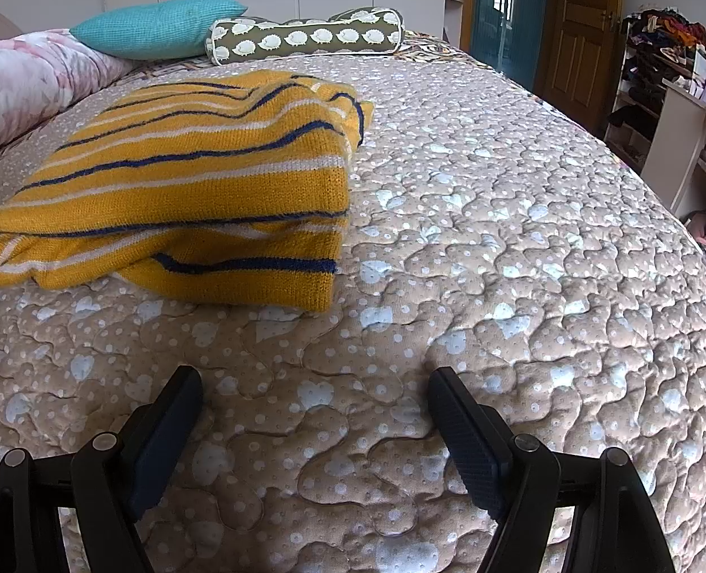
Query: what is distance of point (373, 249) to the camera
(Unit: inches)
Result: 6.6 inches.
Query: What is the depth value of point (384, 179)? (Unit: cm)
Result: 21.6 centimetres.
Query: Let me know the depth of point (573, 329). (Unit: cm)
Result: 13.4 centimetres.
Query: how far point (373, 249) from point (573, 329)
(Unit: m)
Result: 0.104 metres.
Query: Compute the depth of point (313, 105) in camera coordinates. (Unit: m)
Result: 0.137 metres.
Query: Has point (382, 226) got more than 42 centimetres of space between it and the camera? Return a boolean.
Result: False
